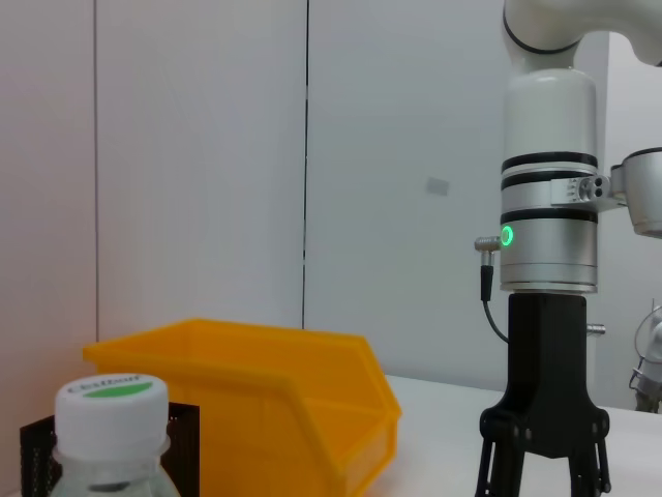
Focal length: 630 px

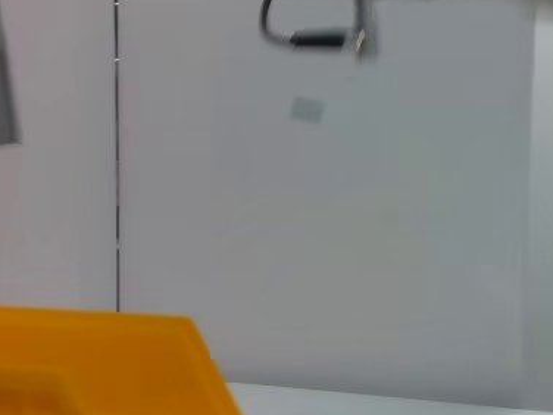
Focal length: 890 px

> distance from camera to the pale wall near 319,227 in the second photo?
84.3 cm
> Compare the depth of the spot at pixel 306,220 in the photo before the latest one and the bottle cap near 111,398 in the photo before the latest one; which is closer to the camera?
the bottle cap near 111,398 in the photo before the latest one
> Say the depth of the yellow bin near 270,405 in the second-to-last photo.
42.7 cm
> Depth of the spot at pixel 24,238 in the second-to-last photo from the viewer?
50.4 cm
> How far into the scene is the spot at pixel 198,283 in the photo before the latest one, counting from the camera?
71.4 cm
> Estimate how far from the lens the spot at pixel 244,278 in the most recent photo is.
87.0 cm
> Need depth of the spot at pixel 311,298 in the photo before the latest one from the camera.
94.3 cm
